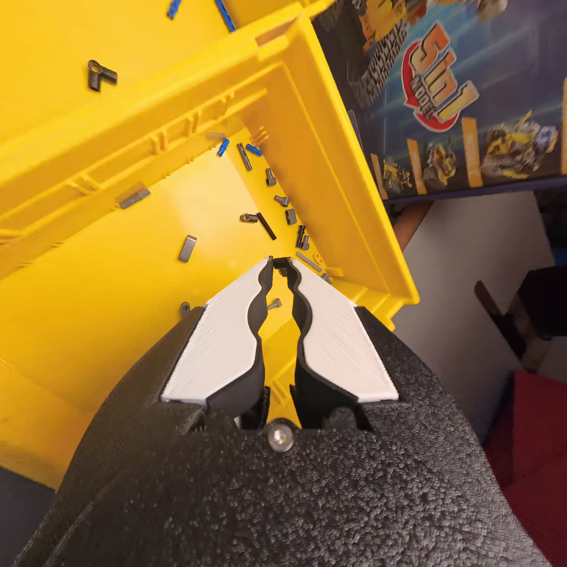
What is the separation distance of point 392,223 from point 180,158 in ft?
0.745

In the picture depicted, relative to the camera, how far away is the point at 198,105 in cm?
13.1

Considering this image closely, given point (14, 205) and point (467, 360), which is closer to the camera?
point (14, 205)

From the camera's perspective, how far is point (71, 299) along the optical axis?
0.182 meters

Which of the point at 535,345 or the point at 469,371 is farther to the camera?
the point at 535,345

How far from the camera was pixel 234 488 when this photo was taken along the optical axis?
0.145 ft

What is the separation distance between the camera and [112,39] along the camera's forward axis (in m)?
0.166

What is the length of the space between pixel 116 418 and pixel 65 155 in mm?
108

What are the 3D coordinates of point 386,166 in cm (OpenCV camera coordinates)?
(9.7, -11.1, 22.6)

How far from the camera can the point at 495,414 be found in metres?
0.437

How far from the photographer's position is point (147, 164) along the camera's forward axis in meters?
0.152

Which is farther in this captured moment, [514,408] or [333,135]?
[514,408]

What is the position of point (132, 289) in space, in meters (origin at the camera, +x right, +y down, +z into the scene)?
(-0.126, 0.005, 0.198)

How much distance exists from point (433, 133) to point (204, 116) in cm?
16.5

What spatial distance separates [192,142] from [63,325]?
16.9 cm

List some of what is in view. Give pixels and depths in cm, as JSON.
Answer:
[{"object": "printed toy box", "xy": [460, 92], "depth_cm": 15.4}, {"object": "yellow sorting tray", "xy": [107, 276], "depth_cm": 19.0}]

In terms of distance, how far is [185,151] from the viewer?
175mm

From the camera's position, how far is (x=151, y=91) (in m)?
0.105
